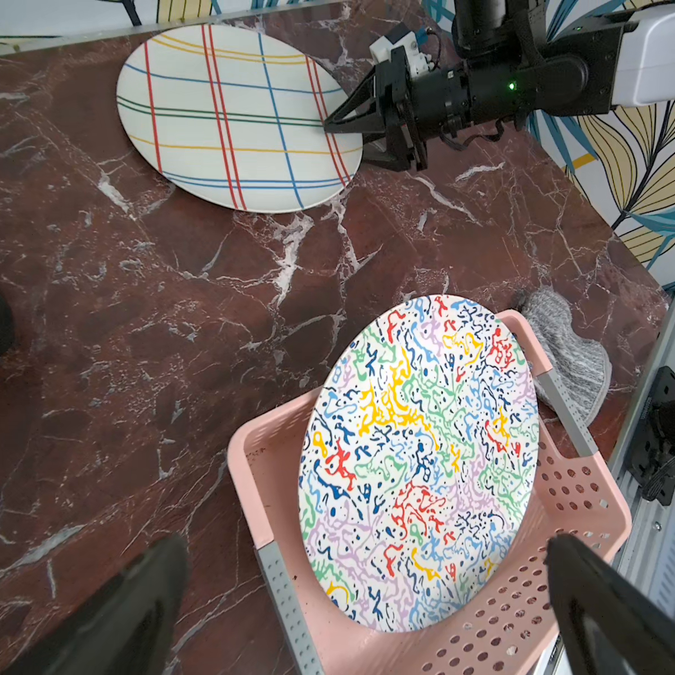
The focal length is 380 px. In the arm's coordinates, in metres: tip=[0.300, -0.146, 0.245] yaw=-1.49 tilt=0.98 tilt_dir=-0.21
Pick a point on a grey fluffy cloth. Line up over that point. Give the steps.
Grey fluffy cloth: pixel (580, 361)
Spot straight below the gripper: (264, 541)
Offset right in the image: about 0.353 m
Offset up in the image: about 0.173 m
Image right, in the arm's axes = (cos(yaw), sin(yaw)) = (cos(-1.49), sin(-1.49)) = (0.081, -0.997)
Image up, in the arm's axes = (-sin(yaw), cos(yaw)) = (0.997, 0.081)
Move = offset right * image right + offset up * image up = 0.353 * (0.081, -0.997) + 0.173 * (0.997, 0.081) = (0.201, -0.338) m
Goal = tip + move = (0.300, -0.146) + (0.201, -0.338) = (0.501, -0.484) m
Length of the move = sqrt(0.201^2 + (-0.338)^2) = 0.393 m
Lined up before the move (within 0.02 m)? 0.393 >= 0.02, so no
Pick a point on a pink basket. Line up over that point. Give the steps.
Pink basket: pixel (494, 636)
Spot straight below the gripper: (264, 541)
Offset right in the image: about 0.185 m
Offset up in the image: about -0.062 m
Image right, in the arm's axes = (cos(yaw), sin(yaw)) = (cos(-1.49), sin(-1.49)) = (0.081, -0.997)
Image up, in the arm's axes = (-sin(yaw), cos(yaw)) = (0.997, 0.081)
Move = offset right * image right + offset up * image up = 0.185 * (0.081, -0.997) + (-0.062) * (0.997, 0.081) = (-0.047, -0.189) m
Goal = tip + move = (0.300, -0.146) + (-0.047, -0.189) = (0.253, -0.335) m
Length of the move = sqrt((-0.047)^2 + (-0.189)^2) = 0.195 m
Lined up before the move (within 0.02 m)? 0.195 >= 0.02, so no
